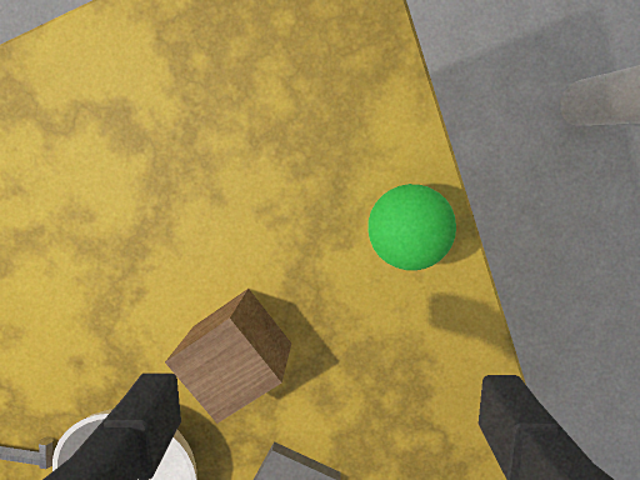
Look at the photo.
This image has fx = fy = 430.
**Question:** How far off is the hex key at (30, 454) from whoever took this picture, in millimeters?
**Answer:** approximately 276 mm

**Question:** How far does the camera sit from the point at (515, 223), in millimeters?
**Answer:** approximately 921 mm

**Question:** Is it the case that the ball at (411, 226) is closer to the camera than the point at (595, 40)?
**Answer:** yes

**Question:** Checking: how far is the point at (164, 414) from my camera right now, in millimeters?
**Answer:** approximately 103 mm

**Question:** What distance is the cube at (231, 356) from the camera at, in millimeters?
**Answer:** approximately 211 mm

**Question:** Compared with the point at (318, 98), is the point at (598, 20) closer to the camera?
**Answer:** no

